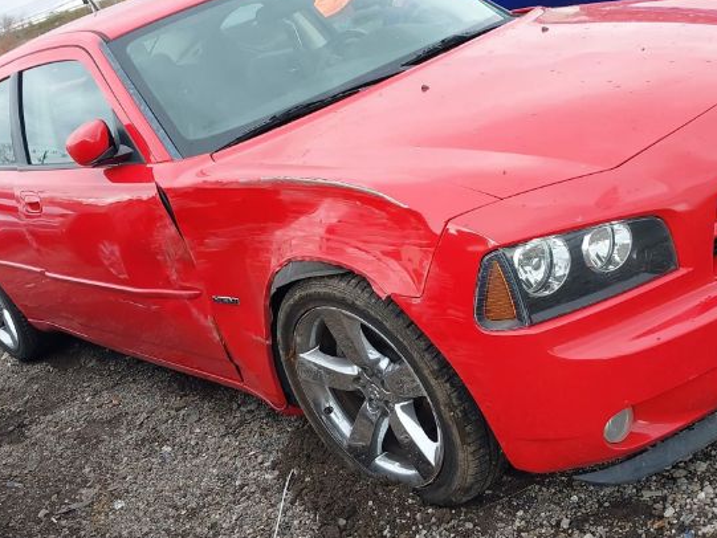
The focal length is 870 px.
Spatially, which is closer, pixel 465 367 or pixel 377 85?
pixel 465 367

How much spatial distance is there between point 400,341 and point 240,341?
829 millimetres

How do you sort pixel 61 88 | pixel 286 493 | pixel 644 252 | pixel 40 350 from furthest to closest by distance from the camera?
pixel 40 350
pixel 61 88
pixel 286 493
pixel 644 252

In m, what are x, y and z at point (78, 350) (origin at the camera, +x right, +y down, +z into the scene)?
(-1.59, 0.47, 5.03)

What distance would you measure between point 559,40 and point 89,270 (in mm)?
2013

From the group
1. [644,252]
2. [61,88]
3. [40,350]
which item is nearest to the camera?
[644,252]

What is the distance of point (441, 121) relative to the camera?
97.1 inches

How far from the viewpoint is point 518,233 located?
1.97 m

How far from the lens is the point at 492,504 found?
8.26 ft

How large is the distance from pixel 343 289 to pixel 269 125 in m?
0.79

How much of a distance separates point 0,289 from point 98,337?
1009 millimetres

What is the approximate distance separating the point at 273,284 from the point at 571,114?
98 cm

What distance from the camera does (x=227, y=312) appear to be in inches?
114

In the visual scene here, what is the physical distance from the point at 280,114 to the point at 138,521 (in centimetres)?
152

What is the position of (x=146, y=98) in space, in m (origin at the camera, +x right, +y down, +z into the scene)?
(-0.73, -0.59, 3.08)

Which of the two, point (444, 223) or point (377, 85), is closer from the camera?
point (444, 223)

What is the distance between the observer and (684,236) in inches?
78.6

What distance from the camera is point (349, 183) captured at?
2.28 metres

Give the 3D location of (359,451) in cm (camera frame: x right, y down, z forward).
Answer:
(0, 57, 270)

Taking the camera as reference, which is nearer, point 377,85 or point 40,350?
point 377,85

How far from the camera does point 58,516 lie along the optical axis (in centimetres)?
332

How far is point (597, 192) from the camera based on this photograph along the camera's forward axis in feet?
6.51

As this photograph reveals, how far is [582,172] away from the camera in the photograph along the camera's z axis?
6.66 ft
